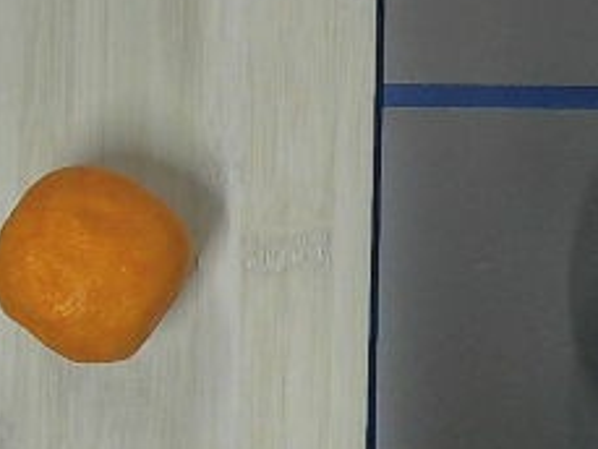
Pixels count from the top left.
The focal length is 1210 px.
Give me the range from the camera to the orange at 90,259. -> I'd estimate 0.446 m.
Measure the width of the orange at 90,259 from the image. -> Around 0.070 m across.
